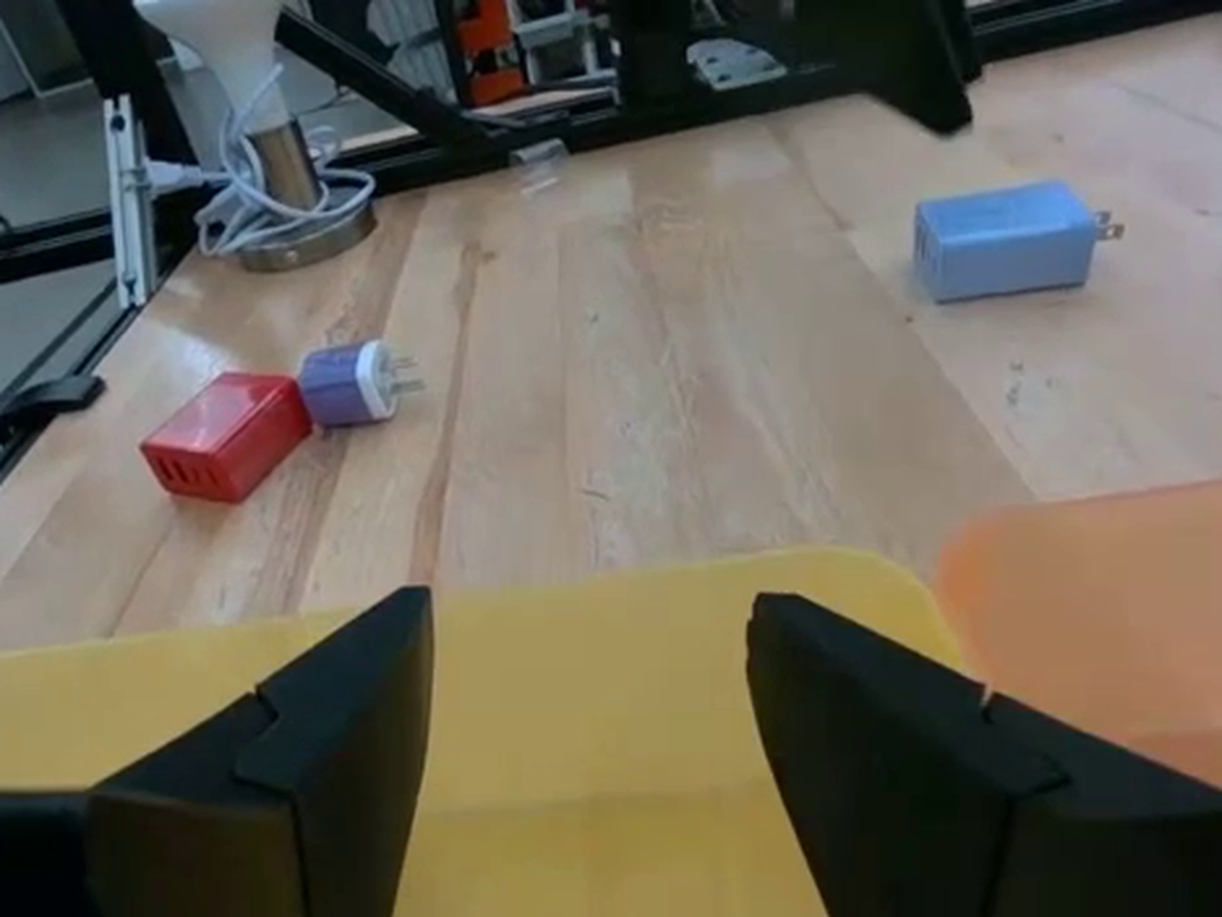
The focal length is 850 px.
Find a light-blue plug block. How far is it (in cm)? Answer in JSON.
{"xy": [1003, 239], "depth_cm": 32.3}
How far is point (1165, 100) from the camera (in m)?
0.440
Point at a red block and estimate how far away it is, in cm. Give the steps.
Location: (236, 429)
Edge pixels: (171, 490), (293, 379)
Apparent size = sqrt((293 - 171)^2 + (490 - 379)^2) = 165 px
Physical size: about 6.8 cm
Depth = focal length * physical size / apparent size = 850 * 6.8 / 165 = 35.0 cm
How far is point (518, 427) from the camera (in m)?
0.340
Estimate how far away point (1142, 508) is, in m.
0.232
